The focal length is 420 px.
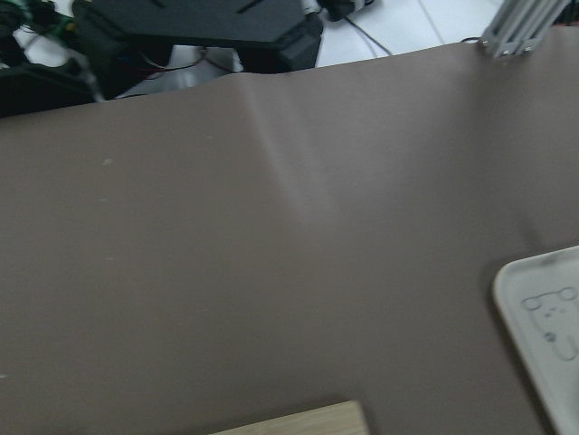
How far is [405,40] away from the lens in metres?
0.671

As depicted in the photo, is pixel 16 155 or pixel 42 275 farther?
pixel 16 155

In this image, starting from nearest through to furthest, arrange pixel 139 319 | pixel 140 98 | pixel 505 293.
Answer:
pixel 139 319
pixel 505 293
pixel 140 98

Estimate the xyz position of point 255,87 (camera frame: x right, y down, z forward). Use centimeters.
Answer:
(-3.9, -15.1, 48.0)

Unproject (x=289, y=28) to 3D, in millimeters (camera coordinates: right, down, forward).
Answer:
(-1, -224, 493)

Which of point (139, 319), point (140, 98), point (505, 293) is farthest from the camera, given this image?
point (140, 98)

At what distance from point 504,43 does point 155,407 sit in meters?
0.542

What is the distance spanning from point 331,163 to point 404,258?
0.125 m

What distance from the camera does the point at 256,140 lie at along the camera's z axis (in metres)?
0.453

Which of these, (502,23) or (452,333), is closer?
(452,333)

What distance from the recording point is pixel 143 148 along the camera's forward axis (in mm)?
439

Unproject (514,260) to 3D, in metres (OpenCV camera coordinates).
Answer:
(0.223, 0.040, 0.419)

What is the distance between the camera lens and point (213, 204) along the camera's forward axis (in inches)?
16.57

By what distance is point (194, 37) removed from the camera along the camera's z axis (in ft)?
1.519

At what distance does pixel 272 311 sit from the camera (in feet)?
1.262

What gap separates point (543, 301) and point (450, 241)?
10.1cm

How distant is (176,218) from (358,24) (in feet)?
1.545

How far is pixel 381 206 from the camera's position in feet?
1.426

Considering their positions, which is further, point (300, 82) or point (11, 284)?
point (300, 82)

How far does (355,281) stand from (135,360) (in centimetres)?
20.9

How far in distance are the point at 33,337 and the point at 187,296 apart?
0.438ft

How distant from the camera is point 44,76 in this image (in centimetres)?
42.9

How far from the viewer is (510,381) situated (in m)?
0.374
